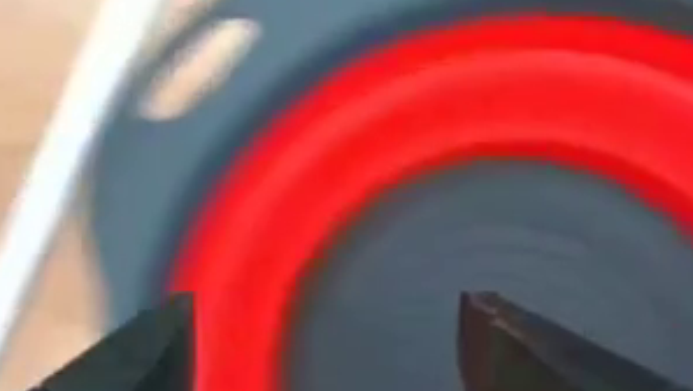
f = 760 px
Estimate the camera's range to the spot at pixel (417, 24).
19.0 cm
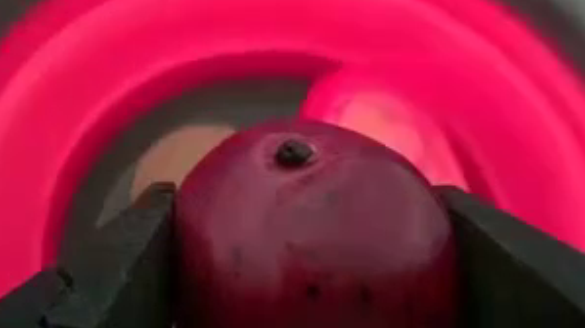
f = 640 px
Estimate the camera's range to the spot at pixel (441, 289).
9.0 cm
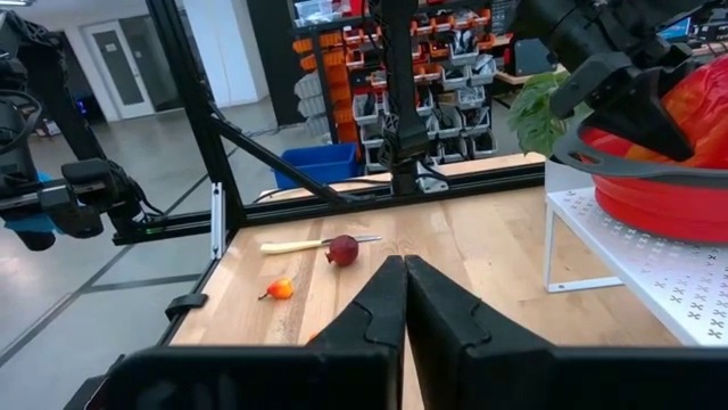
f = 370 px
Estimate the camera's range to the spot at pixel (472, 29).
209.7 cm
